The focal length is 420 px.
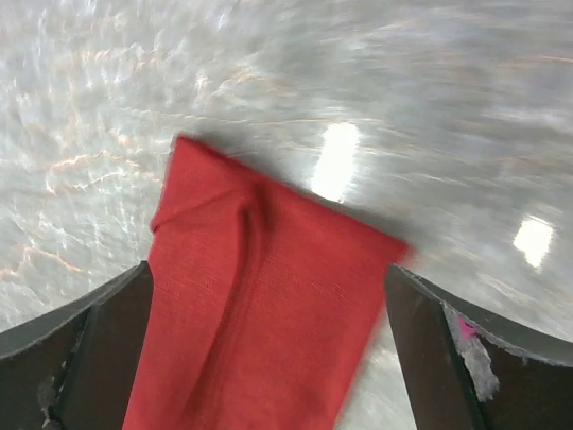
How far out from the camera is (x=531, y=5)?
0.630ft

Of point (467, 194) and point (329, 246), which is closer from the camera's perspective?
point (467, 194)

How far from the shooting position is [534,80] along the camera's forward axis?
196mm

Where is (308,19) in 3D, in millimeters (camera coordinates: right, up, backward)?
(12, 111, -237)

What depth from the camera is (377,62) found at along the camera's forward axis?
225mm

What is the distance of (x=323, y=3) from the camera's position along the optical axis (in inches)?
9.11

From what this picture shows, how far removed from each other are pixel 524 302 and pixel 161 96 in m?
0.258

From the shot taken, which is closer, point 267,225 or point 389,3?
point 389,3

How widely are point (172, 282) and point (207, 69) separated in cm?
14.9

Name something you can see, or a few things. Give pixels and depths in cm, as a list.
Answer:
- napkin [255,332]: 28.8 cm

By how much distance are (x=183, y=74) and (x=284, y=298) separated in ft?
0.542

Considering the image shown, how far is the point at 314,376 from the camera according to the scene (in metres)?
0.273

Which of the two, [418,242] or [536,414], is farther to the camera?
[418,242]

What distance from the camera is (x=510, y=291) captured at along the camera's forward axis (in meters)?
0.217

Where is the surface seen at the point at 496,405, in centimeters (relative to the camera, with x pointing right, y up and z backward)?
(3.9, -3.5, -7.8)

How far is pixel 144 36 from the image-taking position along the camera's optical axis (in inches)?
11.32

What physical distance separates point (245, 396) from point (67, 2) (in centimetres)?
32.9

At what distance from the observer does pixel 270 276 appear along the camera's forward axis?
0.272 meters
